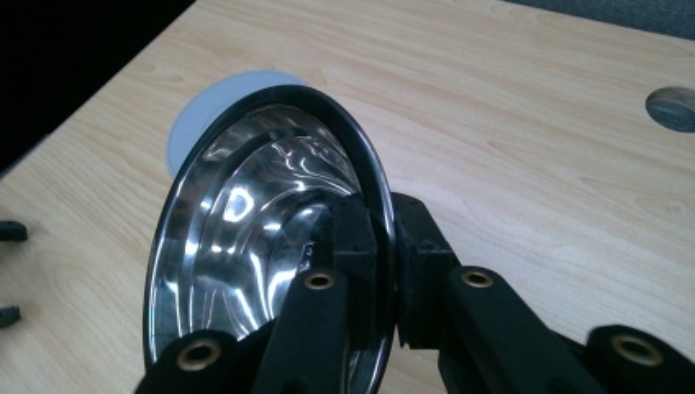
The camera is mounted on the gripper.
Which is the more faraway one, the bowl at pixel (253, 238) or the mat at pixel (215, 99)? The mat.
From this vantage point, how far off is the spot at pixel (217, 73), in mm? About 409 mm.
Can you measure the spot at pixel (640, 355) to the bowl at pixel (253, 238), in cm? About 14.7 cm.
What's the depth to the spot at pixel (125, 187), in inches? About 13.8 in.
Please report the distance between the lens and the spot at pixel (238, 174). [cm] About 17.3 cm.
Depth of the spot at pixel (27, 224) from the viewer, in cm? About 34.9 cm.
